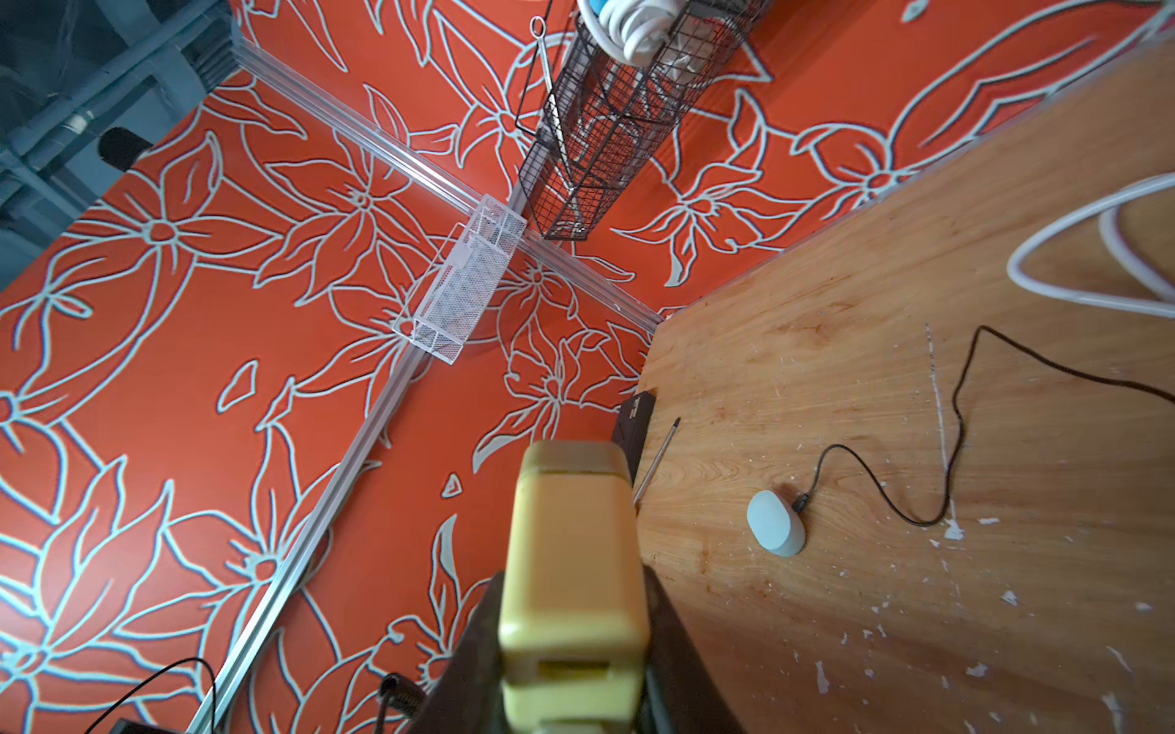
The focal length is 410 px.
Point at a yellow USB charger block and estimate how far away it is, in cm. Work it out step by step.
Location: (573, 628)
Endpoints: (503, 587), (644, 587)
Size in pixels = 644 - 503 = 141 px
Physical size ≈ 2.5 cm
Distance from the camera = focal length × physical size / size in pixels = 410 × 2.5 / 141 = 7.3 cm
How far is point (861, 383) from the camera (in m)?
0.401
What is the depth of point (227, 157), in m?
0.711
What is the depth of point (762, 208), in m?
0.613
